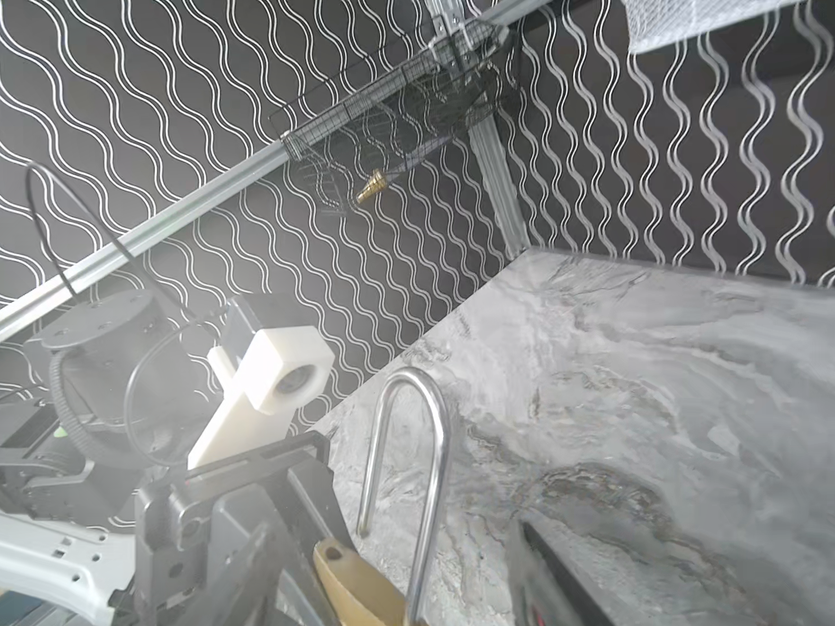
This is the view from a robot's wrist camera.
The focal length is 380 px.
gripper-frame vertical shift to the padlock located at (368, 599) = Down: 6.1 centimetres.
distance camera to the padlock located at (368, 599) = 14.2 centimetres.
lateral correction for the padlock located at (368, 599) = Left: 0.8 centimetres.
